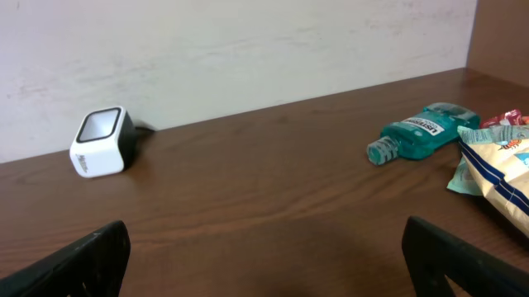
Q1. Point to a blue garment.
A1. I don't see a blue garment.

Q2. Give the pixel coordinates of any bag.
A2. (496, 168)

